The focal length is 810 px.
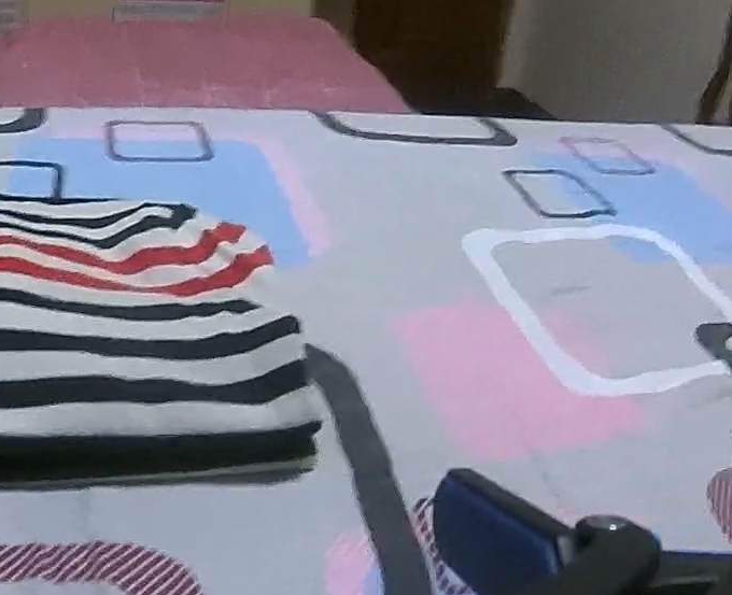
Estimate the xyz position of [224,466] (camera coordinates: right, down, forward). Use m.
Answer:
(-0.072, 0.088, 0.405)

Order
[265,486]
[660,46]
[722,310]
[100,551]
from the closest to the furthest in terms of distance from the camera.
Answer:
[100,551], [265,486], [722,310], [660,46]

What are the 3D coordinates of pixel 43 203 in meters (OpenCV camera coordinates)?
(-0.244, -0.072, 0.571)

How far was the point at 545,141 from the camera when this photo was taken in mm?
1000

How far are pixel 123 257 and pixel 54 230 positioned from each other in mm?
62

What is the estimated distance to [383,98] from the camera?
1.83m

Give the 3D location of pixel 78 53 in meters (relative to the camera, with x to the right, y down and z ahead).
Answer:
(-0.699, -0.615, 1.831)

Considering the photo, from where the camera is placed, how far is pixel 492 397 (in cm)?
51.7

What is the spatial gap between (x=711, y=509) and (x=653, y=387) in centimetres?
12.7

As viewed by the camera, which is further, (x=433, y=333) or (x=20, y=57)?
(x=20, y=57)

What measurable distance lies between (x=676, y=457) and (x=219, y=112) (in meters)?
0.63

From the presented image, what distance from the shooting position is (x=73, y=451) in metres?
0.36

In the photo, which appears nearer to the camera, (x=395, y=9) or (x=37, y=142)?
(x=37, y=142)

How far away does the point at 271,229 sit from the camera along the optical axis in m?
0.66

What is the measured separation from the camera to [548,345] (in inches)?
23.07

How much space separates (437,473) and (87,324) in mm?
213

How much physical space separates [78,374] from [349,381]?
18.1 centimetres

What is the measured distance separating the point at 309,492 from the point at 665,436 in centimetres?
25.5

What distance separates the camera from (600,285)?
2.248 ft

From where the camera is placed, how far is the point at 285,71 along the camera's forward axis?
6.218 feet

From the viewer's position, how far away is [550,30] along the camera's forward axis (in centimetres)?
360.0

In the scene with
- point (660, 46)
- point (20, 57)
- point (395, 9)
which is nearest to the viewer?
point (20, 57)

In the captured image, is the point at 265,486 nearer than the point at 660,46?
Yes
